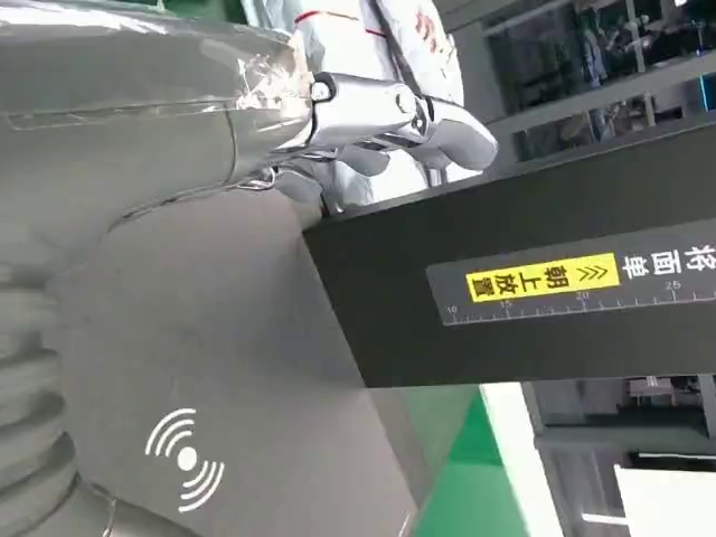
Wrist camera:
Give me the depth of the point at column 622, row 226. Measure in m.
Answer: Approximately 0.255 m
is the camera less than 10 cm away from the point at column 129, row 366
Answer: No
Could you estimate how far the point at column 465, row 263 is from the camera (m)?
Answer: Approximately 0.306 m
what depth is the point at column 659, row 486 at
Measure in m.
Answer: Approximately 2.617 m
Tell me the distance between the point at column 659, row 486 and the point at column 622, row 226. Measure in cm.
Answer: Approximately 306.5 cm
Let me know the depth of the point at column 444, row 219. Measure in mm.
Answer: Approximately 301 mm
